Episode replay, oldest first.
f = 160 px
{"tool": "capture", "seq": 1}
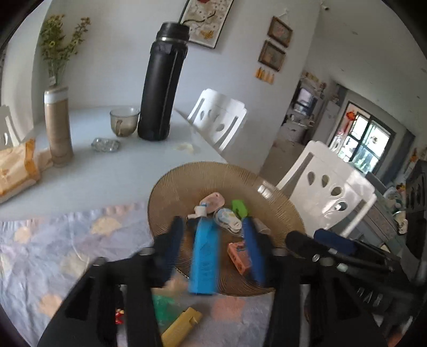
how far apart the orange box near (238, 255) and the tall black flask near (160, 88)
44.2 cm
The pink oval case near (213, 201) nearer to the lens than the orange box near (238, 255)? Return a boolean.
false
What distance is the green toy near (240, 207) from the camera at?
32.2 cm
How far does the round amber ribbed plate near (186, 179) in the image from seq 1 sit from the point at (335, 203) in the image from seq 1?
54.2 cm
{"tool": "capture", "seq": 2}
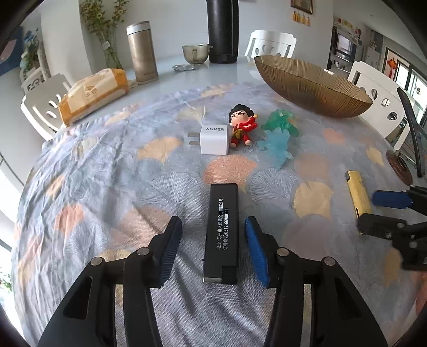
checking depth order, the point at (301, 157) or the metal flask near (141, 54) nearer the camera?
the point at (301, 157)
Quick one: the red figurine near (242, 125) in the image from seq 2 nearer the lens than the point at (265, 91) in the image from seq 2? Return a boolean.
true
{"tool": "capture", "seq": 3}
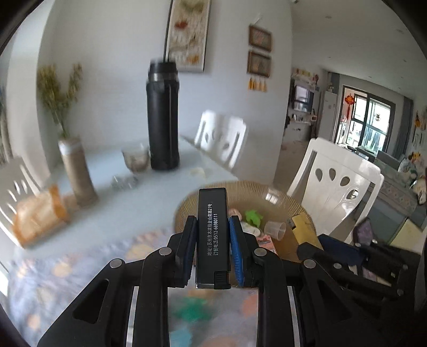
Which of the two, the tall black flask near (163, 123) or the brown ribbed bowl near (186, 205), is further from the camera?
the tall black flask
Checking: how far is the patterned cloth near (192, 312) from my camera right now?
17.7 cm
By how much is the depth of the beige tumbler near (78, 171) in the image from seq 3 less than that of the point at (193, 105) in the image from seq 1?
64.0 cm
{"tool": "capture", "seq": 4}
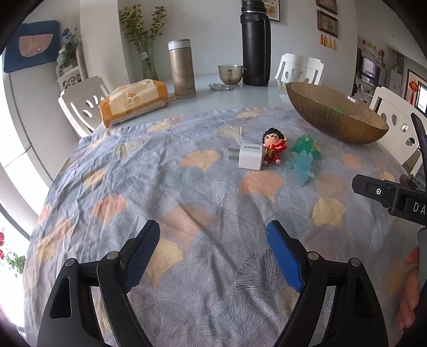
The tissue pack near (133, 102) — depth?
35.9 cm
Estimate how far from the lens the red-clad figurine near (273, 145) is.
21.0 cm
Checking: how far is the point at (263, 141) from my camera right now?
23.3 cm
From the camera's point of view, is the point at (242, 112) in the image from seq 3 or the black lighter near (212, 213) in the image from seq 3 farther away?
the point at (242, 112) in the image from seq 3
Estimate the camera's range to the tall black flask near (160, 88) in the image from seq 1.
39.2 cm
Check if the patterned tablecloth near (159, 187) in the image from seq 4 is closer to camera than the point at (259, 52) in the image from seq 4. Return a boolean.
true
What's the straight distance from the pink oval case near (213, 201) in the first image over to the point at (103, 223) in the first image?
21.3 cm
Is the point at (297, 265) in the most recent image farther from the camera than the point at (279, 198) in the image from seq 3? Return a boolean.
false
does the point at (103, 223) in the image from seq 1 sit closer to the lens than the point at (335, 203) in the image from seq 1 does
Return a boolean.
true
